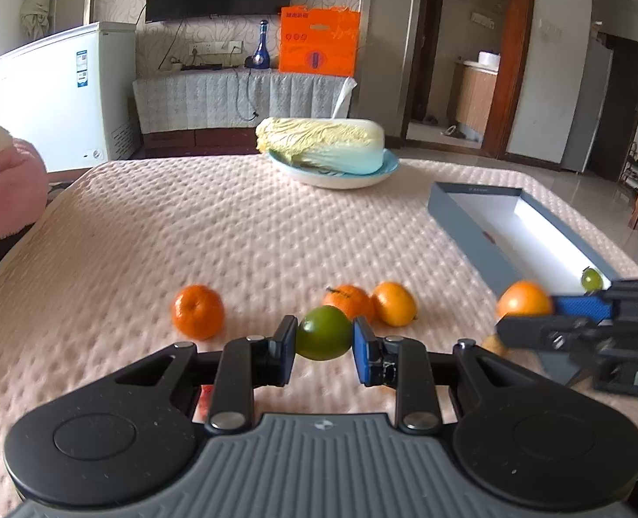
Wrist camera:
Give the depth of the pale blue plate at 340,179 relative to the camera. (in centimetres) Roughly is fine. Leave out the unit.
42
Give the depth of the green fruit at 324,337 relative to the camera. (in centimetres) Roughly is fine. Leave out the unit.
14
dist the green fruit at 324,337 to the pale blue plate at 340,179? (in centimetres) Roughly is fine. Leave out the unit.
31
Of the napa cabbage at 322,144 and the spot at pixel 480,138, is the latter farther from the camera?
yep
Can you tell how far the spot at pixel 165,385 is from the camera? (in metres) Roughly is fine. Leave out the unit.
0.07
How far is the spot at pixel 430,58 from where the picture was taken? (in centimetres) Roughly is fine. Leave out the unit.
286
